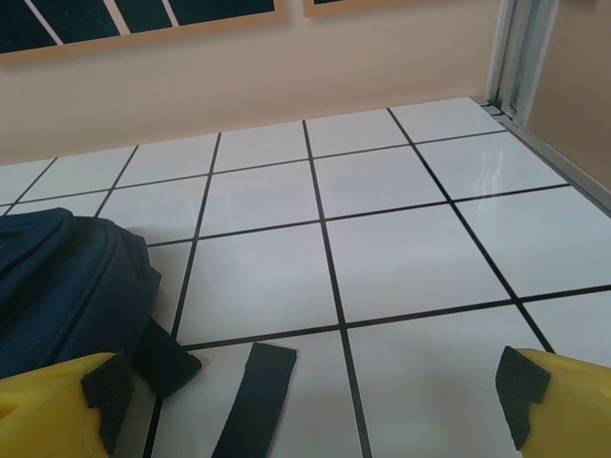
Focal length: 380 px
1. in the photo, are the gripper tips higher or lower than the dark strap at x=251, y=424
higher
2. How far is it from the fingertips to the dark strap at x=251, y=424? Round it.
4 in
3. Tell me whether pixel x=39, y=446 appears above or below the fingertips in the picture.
below
